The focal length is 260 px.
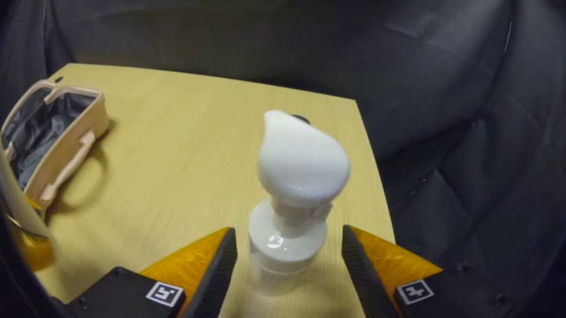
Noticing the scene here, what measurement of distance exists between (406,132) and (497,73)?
0.334 m

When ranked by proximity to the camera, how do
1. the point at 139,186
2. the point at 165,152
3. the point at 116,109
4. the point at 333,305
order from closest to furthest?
the point at 333,305 → the point at 139,186 → the point at 165,152 → the point at 116,109

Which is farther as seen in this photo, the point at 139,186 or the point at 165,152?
the point at 165,152

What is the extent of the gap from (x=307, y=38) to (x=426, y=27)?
27.3cm

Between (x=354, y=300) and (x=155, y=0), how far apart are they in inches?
28.28

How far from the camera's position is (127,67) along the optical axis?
557 millimetres

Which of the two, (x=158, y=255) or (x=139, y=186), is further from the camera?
(x=139, y=186)

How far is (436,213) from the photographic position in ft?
2.175

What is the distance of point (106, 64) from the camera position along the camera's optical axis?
566 mm

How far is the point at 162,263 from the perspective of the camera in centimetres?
10.5

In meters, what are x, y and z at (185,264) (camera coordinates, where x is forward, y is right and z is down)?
(0.108, -0.049, 0.062)

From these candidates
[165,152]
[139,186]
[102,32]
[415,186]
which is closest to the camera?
[139,186]

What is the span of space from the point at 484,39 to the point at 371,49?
1.026 ft

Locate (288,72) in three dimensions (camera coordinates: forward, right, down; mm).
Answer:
(521, 11, -218)

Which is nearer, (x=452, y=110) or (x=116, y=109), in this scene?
(x=116, y=109)

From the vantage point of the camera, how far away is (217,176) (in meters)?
0.338

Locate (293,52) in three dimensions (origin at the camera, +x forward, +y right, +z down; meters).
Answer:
(0.481, 0.022, -0.257)

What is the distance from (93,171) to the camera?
29.9 cm

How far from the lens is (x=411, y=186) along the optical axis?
0.775 m

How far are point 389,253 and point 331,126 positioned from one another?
0.368m

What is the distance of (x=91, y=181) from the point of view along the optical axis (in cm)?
28.6

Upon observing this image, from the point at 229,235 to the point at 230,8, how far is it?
488mm

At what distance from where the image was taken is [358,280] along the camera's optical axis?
11.4cm
